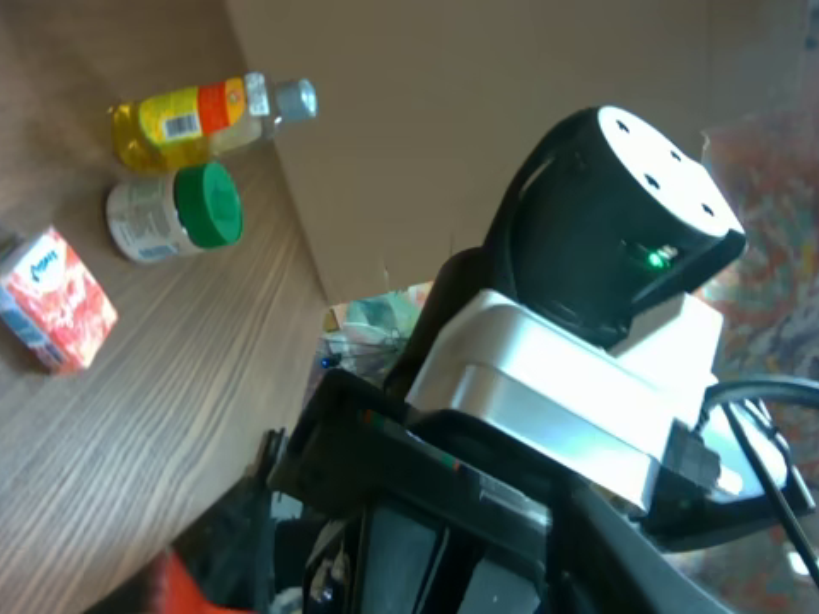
Q: what's the forward distance to the barcode @ (181, 127) from the fingertips along the tool axis
(Unit: cm) Digits only.
A: 38.8
Q: State the lateral offset of the barcode @ (181, 127) with respect to the gripper tips. (Unit: cm) Digits only. Count left as positive.
A: 18.5
